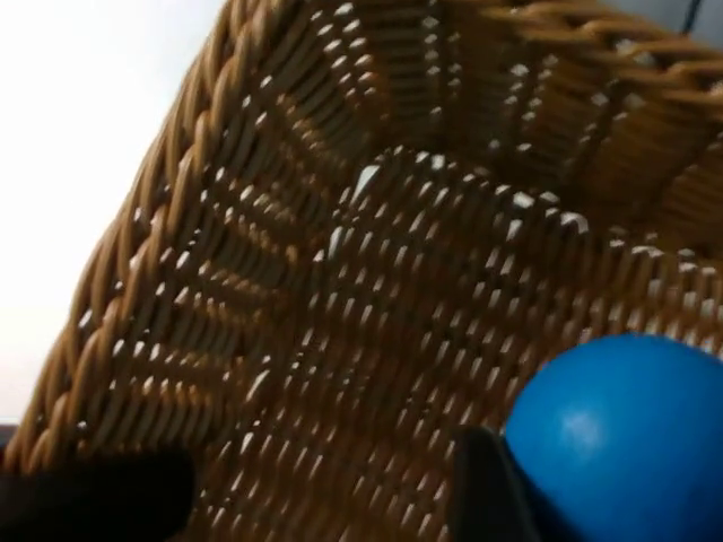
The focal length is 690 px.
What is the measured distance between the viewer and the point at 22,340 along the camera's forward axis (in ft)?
1.389

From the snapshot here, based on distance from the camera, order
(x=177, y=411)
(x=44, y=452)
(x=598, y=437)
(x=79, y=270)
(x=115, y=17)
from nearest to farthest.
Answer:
(x=598, y=437) < (x=44, y=452) < (x=177, y=411) < (x=79, y=270) < (x=115, y=17)

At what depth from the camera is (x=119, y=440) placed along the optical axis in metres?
0.188

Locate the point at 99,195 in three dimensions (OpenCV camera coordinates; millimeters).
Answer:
(-167, -61, 444)

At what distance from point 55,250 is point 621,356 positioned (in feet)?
1.332

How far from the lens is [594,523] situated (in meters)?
0.099

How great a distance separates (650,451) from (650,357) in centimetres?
1.5

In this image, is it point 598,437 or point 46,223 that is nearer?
point 598,437

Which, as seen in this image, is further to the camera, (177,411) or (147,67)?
(147,67)

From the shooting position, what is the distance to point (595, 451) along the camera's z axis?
9.9cm

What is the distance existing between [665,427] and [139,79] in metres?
0.445

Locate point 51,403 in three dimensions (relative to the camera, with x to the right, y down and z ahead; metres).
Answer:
(-0.076, 0.028, 0.171)

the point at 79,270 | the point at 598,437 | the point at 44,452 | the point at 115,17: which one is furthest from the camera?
the point at 115,17

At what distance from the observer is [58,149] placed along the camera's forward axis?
0.461 metres

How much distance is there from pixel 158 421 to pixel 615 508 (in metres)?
0.142

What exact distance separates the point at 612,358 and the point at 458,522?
3.8 centimetres

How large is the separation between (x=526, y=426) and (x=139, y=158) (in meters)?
0.392

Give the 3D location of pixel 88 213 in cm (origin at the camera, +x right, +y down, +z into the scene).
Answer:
(-17.3, -4.9, 44.2)

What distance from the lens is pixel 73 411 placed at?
0.567 feet

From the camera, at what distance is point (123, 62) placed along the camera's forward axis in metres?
0.473

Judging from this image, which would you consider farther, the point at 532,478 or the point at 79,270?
the point at 79,270

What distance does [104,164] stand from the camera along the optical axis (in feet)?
1.480

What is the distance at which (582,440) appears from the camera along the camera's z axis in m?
0.100
